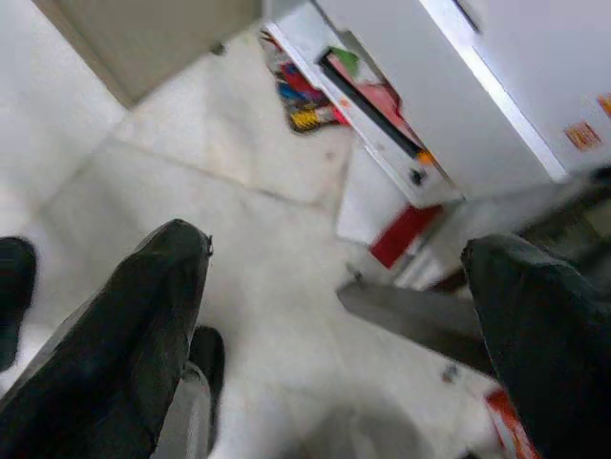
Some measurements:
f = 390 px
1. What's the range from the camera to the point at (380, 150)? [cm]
52.1 centimeters
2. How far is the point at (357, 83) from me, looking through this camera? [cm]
47.7 centimeters
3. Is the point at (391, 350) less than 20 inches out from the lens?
no
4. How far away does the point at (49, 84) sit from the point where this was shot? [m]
0.570 meters
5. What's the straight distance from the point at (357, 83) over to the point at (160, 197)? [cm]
34.0 centimeters
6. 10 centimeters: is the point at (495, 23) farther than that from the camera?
yes
